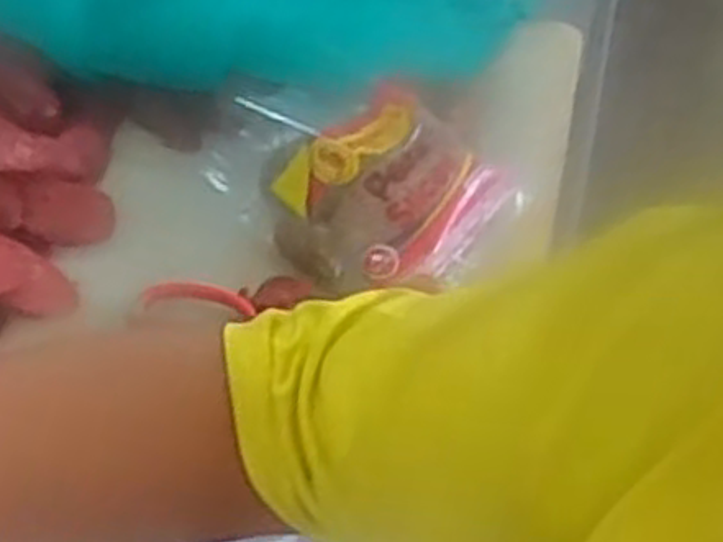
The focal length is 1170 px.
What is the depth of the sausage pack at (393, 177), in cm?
70.1
